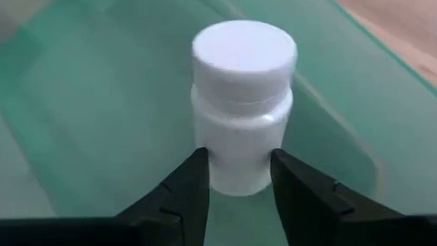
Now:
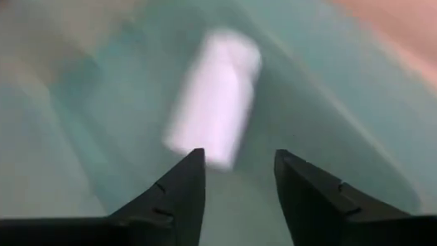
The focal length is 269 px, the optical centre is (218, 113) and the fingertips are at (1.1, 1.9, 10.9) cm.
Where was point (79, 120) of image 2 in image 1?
[14, 100]
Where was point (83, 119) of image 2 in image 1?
[19, 99]
